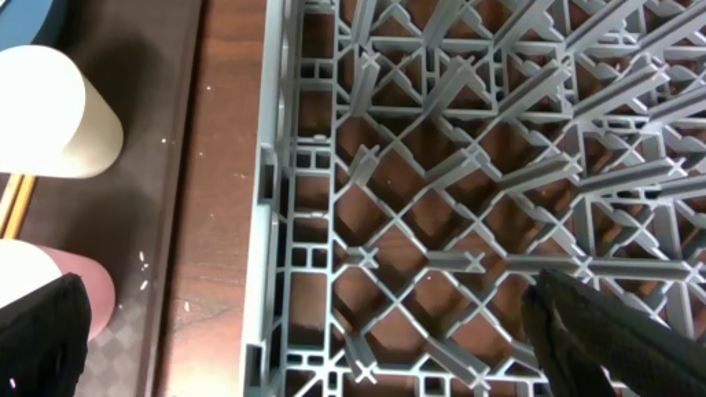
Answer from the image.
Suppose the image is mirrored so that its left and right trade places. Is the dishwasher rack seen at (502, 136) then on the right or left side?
left
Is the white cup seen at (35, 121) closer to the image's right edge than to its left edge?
no
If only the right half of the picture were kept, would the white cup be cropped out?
yes
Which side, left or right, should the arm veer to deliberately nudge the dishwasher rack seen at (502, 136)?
right
